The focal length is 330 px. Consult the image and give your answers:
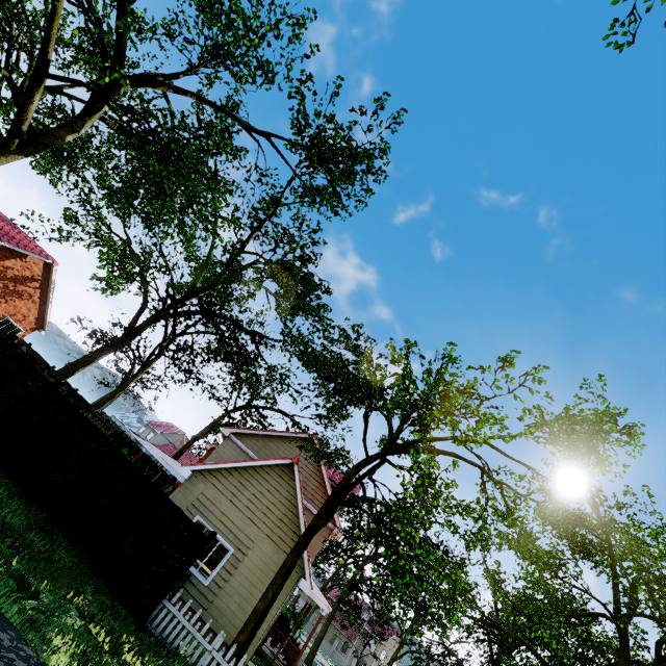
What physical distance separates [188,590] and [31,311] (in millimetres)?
22607

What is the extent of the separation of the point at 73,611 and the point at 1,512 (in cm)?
283

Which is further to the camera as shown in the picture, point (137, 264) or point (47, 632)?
point (137, 264)

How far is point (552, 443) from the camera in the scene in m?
11.2

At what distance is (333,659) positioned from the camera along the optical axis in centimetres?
4916

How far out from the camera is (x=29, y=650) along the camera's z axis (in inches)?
206

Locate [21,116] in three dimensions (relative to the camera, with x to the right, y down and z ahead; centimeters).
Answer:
(-675, -470, 721)

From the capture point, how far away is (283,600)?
1258cm

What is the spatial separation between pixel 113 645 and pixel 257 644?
6946 mm

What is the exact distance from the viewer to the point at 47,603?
6.46 meters

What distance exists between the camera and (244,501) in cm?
1399

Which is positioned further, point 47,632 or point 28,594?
point 28,594

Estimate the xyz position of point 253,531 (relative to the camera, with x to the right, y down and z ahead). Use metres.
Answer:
(-3.23, 8.05, 13.52)

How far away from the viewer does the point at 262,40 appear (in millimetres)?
9086

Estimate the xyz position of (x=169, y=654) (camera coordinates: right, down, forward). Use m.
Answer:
(-4.11, 8.05, 8.35)

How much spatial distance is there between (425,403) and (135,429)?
3298 inches

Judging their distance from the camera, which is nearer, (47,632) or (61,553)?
(47,632)

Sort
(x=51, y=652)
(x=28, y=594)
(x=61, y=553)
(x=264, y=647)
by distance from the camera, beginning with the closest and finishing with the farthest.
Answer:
(x=51, y=652) < (x=28, y=594) < (x=61, y=553) < (x=264, y=647)

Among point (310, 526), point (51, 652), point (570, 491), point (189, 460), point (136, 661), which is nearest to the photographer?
point (51, 652)

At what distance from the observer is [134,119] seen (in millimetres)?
7078

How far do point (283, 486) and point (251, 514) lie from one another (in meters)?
1.66

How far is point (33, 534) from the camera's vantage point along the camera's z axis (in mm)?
7801

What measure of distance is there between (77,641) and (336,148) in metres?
13.7
